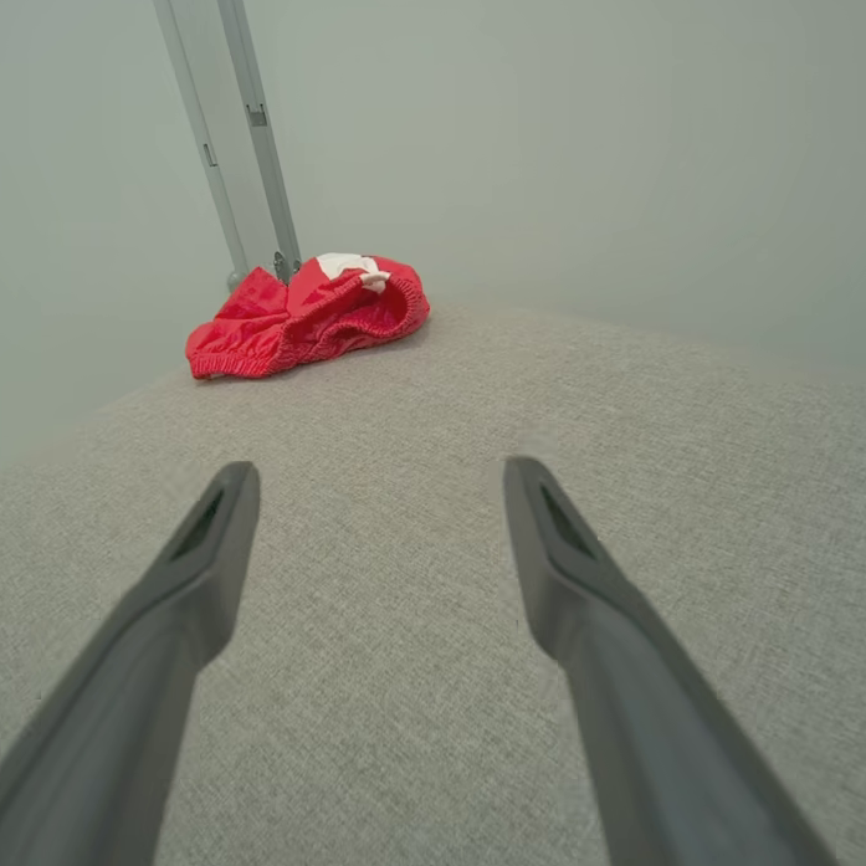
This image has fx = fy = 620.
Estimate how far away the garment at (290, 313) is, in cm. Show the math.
Physical size: about 18.8 cm
Edge pixels: (188, 341), (418, 280)
Apparent size = sqrt((418 - 188)^2 + (341 - 280)^2) = 238 px
Distance from the camera = focal length * physical size / apparent size = 620 * 18.8 / 238 = 49.0 cm
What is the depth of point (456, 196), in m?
0.84
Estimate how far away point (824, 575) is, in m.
0.21
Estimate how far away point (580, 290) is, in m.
0.76
